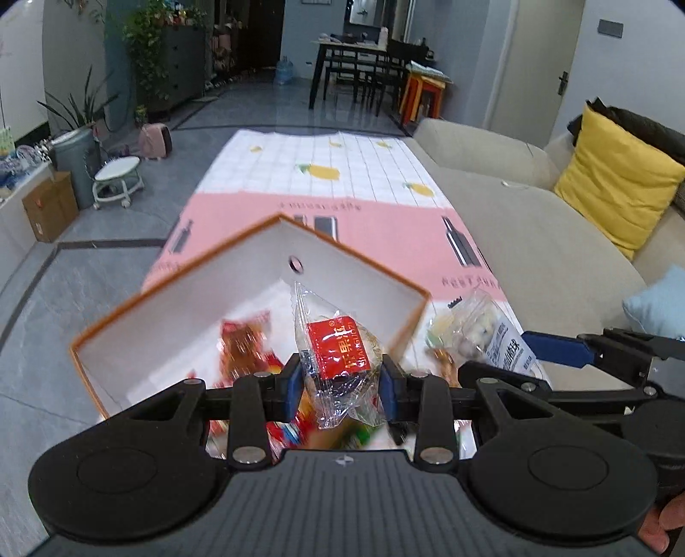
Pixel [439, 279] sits 51 cm from the camera.
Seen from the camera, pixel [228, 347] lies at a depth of 35 cm.
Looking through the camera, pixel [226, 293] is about 38 cm away.
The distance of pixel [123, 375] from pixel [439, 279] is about 47 cm.
